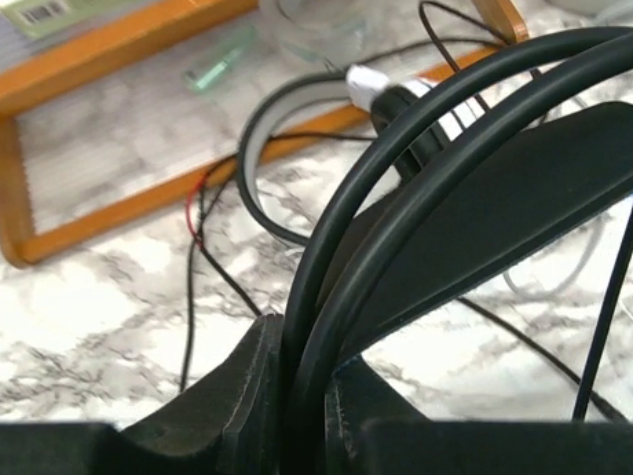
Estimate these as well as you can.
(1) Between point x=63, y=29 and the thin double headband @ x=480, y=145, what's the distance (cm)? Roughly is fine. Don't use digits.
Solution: Thirty-eight centimetres.
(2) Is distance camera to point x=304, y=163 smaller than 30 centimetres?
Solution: No.
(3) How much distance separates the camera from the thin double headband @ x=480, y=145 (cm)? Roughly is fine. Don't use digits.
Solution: Ten centimetres.
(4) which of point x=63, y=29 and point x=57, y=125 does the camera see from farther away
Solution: Point x=57, y=125.
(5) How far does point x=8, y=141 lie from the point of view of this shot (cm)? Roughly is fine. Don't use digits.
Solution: Fifty-five centimetres.
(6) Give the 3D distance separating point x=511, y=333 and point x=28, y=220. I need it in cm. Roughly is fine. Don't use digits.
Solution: Forty-five centimetres.
